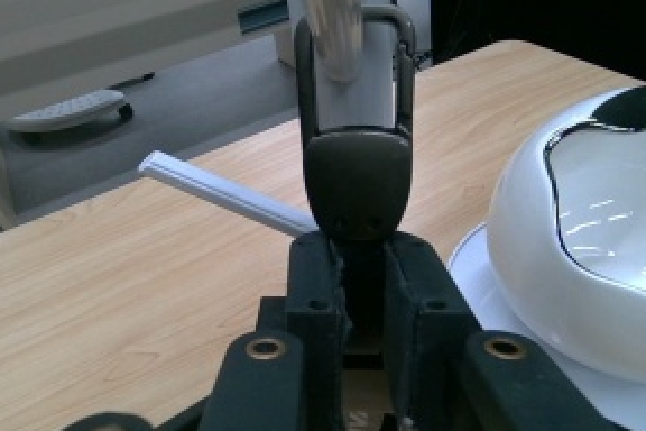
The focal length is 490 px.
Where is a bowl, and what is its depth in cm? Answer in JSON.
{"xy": [635, 230], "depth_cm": 25.7}
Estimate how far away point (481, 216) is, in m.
0.335
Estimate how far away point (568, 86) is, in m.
0.452
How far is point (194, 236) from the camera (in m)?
0.354
